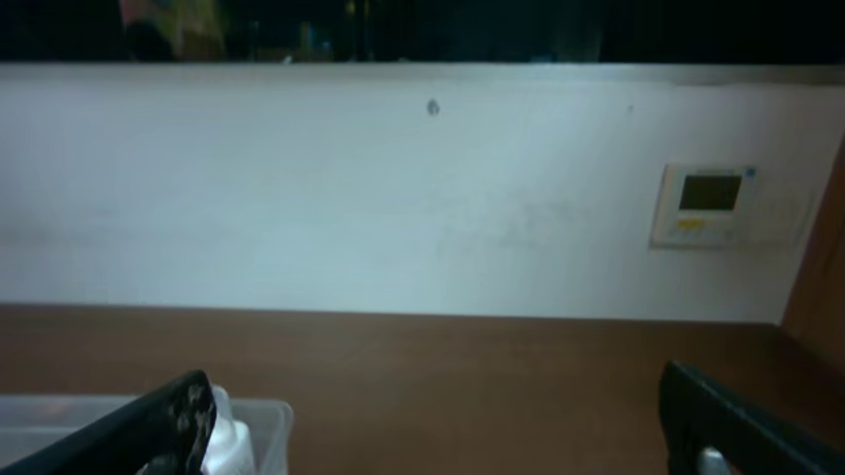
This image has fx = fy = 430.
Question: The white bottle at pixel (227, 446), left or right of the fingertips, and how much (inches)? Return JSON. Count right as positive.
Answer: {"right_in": -5.6}

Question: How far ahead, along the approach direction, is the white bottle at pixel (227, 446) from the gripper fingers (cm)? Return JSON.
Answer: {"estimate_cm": 14.7}

